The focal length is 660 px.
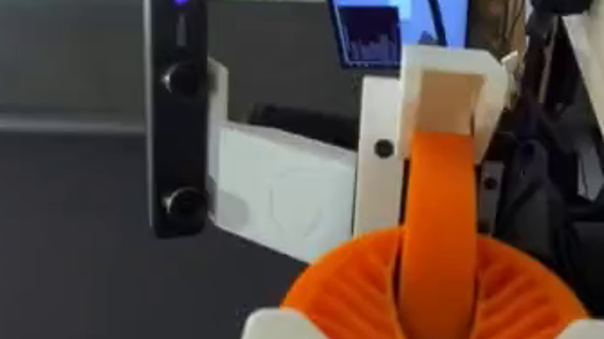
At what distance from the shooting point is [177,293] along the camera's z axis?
2859 millimetres

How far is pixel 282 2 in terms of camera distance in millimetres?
3220

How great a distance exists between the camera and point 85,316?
280.9 centimetres

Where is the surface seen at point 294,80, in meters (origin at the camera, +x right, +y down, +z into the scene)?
(-0.025, -0.451, 3.451)

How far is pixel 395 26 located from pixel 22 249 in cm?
214.0

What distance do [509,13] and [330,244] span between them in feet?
6.54

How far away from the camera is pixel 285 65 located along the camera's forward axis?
3.41 meters

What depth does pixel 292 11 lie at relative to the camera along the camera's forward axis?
323.8cm

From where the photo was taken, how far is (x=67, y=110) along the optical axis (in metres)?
3.76

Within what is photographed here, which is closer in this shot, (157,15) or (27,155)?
(157,15)

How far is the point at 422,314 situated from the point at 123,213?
3240 mm

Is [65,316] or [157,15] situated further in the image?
[65,316]

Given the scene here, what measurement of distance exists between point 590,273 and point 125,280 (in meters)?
2.75

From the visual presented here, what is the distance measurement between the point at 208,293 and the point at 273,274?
0.28 meters

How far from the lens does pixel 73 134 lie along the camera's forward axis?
12.346 feet

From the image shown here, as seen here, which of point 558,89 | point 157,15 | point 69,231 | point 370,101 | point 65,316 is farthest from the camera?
point 69,231

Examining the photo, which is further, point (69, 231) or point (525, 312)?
point (69, 231)

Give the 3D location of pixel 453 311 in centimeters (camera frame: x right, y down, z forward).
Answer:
(3.3, 3.1, 13.9)

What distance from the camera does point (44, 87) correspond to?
3704 millimetres

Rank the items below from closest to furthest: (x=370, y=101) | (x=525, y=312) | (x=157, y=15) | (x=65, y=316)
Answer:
(x=525, y=312) → (x=370, y=101) → (x=157, y=15) → (x=65, y=316)

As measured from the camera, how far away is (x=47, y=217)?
329.8 centimetres

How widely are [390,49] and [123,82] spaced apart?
81.50 inches

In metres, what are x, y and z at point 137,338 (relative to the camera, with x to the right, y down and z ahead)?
(-0.632, 0.667, 2.698)
